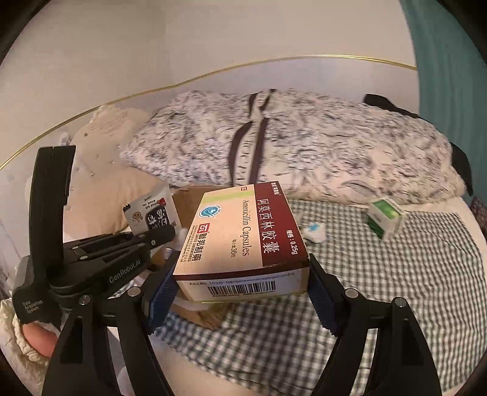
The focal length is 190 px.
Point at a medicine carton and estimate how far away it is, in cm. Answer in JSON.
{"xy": [243, 231], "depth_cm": 11.2}
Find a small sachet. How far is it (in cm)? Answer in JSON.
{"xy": [152, 214], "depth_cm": 19.8}
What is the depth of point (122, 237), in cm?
16.9
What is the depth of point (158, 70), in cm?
129.8
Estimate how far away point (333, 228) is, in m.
0.468
